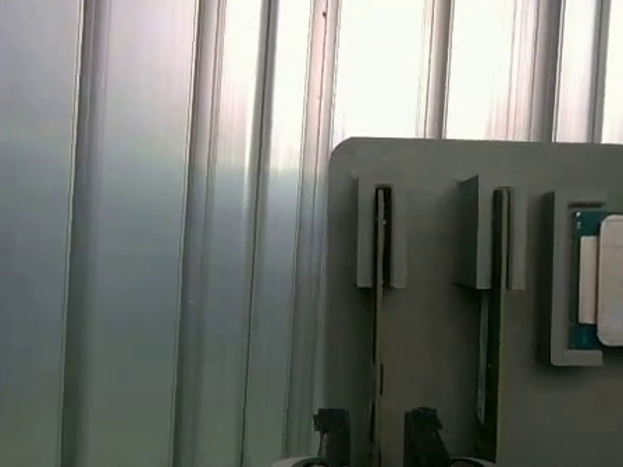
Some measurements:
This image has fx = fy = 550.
**From where this photo was taken, how far away is the spot at (555, 118), in millimeters?**
The spot at (555, 118) sits about 191 mm away.

**Report the depth value at the spot at (188, 45). Give it in millimeters.**
Roughly 198 mm.

**Find the depth of the spot at (395, 299). Give it in millimeters.**
Looks like 185 mm.

**Tell me the distance from the camera to the spot at (618, 462). Give it in millimeters.**
179 mm from the camera.

